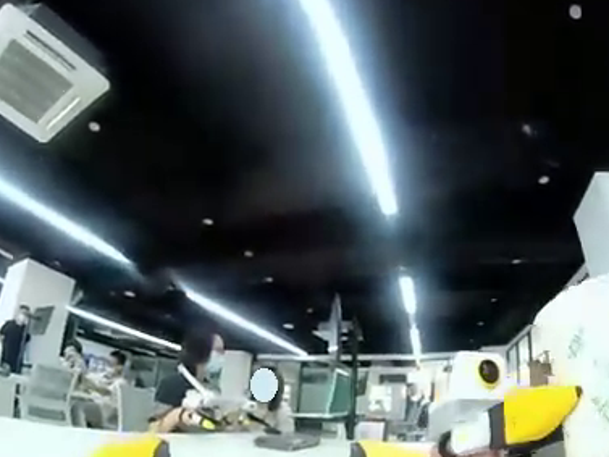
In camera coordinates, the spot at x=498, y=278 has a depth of 405.7 cm.
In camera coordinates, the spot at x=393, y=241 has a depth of 359.3 cm.
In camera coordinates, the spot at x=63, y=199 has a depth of 307.9 cm.
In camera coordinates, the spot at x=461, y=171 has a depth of 265.6 cm.
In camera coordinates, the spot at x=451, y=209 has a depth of 307.0 cm.
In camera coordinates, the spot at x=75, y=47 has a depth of 154.1 cm.
